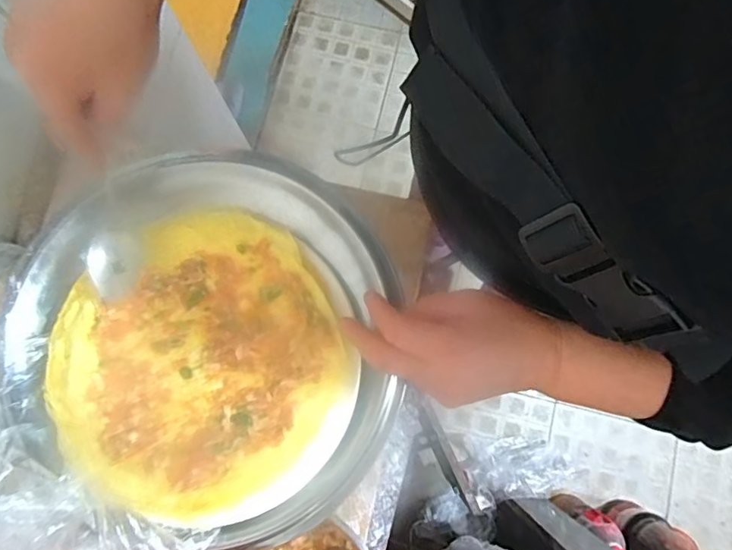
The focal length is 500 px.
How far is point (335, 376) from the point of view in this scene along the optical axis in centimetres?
38.0

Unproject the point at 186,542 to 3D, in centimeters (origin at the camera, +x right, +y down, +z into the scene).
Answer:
(-12.6, 18.7, 35.3)

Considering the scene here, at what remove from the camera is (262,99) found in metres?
1.35

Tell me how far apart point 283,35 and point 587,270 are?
1.34 metres

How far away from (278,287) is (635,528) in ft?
3.39

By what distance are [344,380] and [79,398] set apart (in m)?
0.20

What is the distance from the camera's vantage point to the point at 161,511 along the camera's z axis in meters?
0.36

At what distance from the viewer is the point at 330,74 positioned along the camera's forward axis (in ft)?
4.50

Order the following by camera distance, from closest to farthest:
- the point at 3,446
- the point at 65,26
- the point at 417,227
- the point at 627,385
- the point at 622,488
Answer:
1. the point at 65,26
2. the point at 627,385
3. the point at 3,446
4. the point at 417,227
5. the point at 622,488

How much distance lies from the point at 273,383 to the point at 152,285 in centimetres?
12.4

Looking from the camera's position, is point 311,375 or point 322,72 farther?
point 322,72

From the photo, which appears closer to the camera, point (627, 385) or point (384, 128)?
point (627, 385)

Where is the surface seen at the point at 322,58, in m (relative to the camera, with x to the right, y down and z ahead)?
(-0.119, -0.594, 1.374)

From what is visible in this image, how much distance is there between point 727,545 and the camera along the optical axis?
3.851ft

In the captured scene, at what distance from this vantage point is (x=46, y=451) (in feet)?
1.24

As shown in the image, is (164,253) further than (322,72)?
No

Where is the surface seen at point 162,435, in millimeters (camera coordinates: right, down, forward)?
(-152, 119, 376)

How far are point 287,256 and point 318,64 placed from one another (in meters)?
1.13

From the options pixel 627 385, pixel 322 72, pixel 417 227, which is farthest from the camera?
pixel 322 72

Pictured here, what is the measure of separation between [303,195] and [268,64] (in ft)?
3.56

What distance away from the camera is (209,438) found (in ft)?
1.24

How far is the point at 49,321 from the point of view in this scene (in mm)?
397

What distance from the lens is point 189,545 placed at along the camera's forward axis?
13.84 inches
